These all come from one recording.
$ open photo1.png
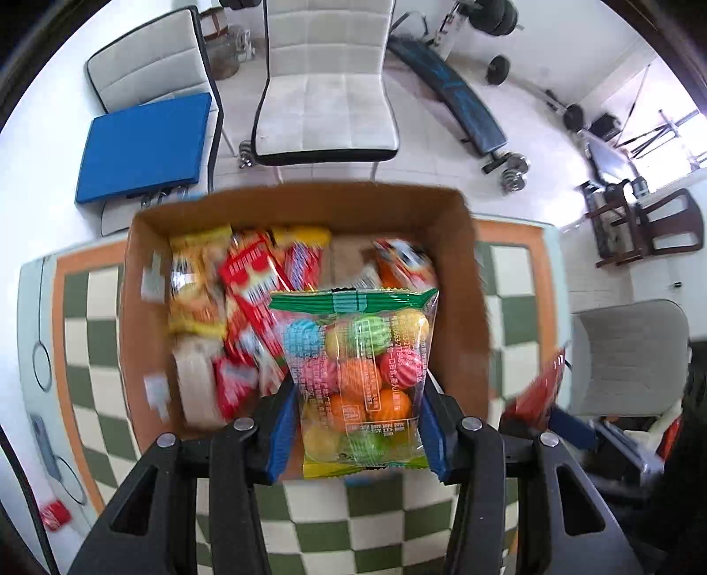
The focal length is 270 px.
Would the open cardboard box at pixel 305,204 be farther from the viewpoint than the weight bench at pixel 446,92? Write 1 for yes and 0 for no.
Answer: 0
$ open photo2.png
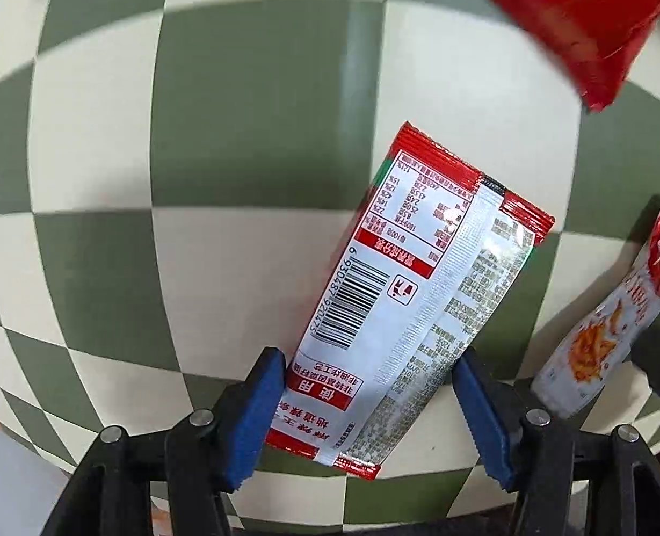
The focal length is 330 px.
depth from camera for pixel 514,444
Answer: About 6.1 cm.
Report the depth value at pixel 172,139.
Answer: About 10.1 cm.
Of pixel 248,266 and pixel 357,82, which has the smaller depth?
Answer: Pixel 357,82.
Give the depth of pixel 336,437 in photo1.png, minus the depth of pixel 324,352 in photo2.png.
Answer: -3.2 cm.
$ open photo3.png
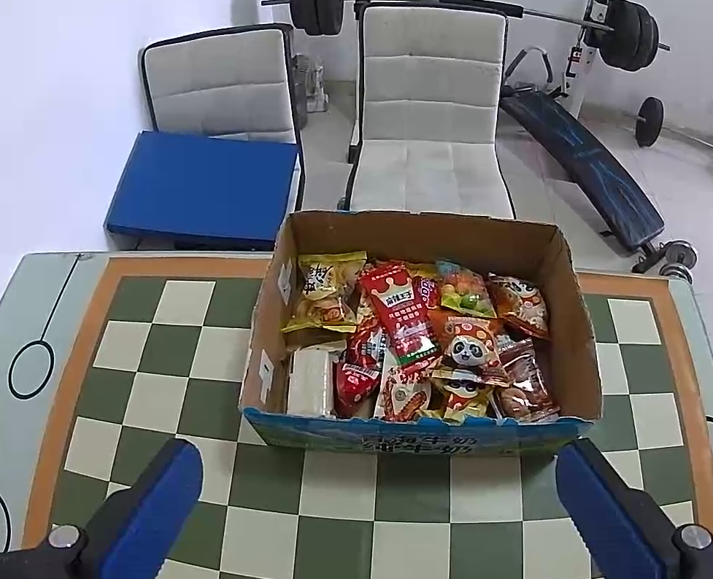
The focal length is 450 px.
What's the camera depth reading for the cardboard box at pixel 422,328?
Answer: About 48.4 cm.
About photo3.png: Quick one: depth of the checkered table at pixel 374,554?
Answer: About 38.8 cm.
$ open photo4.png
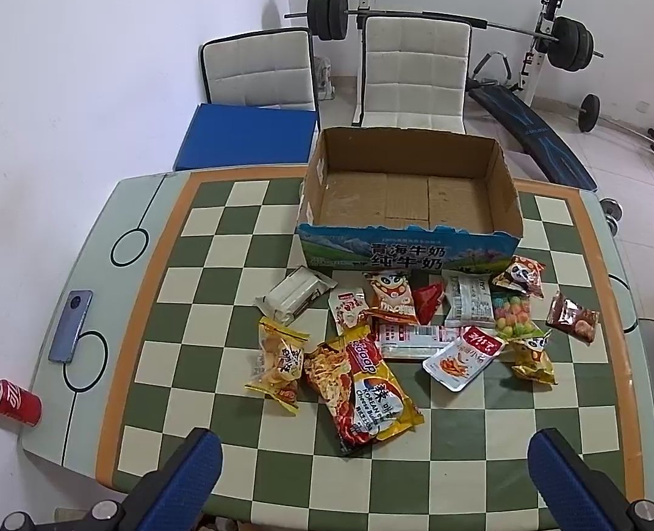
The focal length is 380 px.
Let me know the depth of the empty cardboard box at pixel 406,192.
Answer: About 69.4 cm.
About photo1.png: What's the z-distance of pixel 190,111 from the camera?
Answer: About 51.2 cm.
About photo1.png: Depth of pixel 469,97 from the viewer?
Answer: About 107.5 cm.
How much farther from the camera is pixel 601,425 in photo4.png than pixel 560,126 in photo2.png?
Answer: 31.1 cm.
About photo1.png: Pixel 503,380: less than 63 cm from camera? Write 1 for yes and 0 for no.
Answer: 1
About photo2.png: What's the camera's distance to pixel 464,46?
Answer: About 8.6 cm.
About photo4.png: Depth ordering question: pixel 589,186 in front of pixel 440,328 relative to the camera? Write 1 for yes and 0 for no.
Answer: 0
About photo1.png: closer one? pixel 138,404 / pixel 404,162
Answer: Pixel 138,404.
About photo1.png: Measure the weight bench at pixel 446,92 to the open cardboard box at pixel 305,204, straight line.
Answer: About 137.0 cm.
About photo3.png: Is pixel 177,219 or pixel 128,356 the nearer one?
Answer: Pixel 128,356.
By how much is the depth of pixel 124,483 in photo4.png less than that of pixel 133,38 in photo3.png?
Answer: 45.7 cm.
